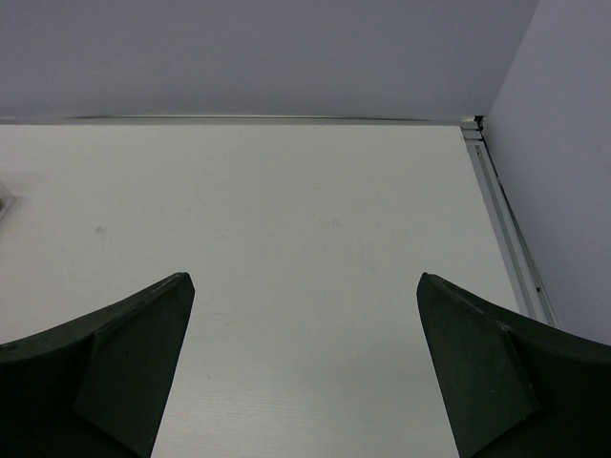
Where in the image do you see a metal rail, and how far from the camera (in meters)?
(504,225), 0.605 meters

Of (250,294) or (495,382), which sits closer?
(495,382)

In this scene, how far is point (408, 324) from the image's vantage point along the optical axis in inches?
19.09

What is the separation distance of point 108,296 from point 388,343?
15.12 inches

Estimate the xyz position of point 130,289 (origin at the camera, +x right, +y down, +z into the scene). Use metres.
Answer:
(-0.241, 0.087, 0.526)

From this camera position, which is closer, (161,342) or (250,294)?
(161,342)

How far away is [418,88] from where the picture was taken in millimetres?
709

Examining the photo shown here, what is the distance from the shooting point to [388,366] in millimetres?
455

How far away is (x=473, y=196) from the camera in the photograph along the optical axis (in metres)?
0.608

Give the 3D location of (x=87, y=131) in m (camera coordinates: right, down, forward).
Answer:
(-0.421, -0.189, 0.730)

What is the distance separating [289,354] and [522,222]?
439 mm

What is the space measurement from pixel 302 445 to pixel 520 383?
39.5 centimetres

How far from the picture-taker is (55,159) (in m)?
0.685

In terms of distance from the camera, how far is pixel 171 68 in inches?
27.06

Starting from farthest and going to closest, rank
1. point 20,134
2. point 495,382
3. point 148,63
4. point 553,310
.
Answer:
point 20,134
point 148,63
point 553,310
point 495,382

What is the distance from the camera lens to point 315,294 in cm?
51.4

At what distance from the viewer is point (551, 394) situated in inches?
2.60

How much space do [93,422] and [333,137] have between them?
659 millimetres
